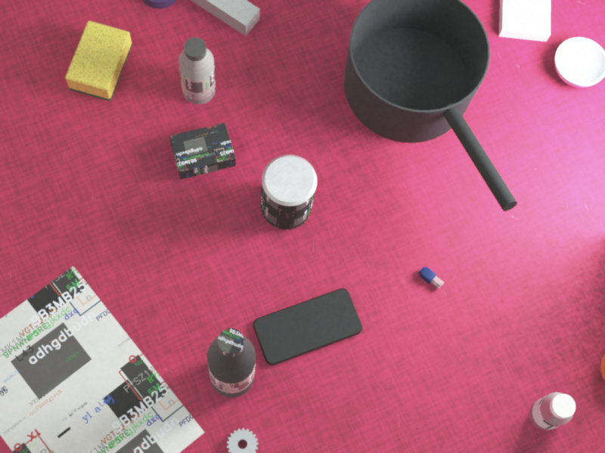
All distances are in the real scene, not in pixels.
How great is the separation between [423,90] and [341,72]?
12.6 centimetres

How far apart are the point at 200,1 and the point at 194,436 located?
651 millimetres

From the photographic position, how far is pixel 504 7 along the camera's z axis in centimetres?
155.5

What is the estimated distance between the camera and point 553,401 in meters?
1.299

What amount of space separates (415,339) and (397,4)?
49.3 centimetres

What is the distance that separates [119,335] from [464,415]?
48.5 centimetres

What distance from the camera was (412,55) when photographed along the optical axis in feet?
5.048

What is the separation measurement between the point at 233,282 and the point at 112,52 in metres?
0.384

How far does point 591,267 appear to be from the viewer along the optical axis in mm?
1452

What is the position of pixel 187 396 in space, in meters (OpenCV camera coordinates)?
(-0.155, 0.230, 1.360)

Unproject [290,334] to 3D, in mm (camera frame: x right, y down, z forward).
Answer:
(-16, 148, 1387)

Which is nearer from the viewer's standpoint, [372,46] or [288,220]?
[288,220]

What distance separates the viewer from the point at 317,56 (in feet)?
5.030

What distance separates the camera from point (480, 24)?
1436 mm

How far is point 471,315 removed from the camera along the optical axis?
141.9 cm

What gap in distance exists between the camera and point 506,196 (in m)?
1.324

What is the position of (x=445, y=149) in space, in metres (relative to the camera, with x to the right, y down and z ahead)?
(0.212, -0.114, 1.497)

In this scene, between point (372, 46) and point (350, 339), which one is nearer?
point (350, 339)

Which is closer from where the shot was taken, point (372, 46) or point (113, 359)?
point (113, 359)

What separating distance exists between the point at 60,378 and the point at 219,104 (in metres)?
0.459

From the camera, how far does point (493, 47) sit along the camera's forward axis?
155.6cm
